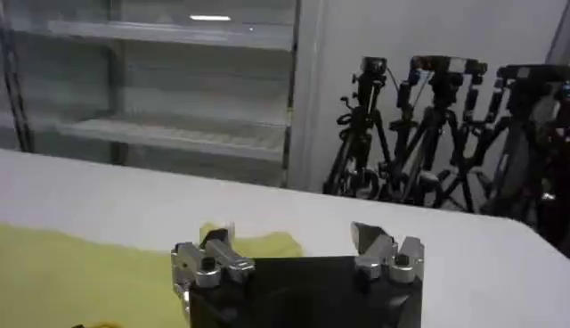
From the camera, how far is the shirt near column 72, row 276? Use m.
0.304
Which is farther out, the point at column 136, row 28 or the point at column 241, row 127?
point at column 241, row 127
Which of the point at column 141, row 274 and the point at column 211, row 102 is at the front, depth-wise?
point at column 141, row 274
Estimate depth: the point at column 223, row 198. Use m.
0.504
camera to the point at column 475, row 283 distance pls
Use m.
0.347
Estimate how far from the lens the point at column 321, row 238 is. Use m.
0.415
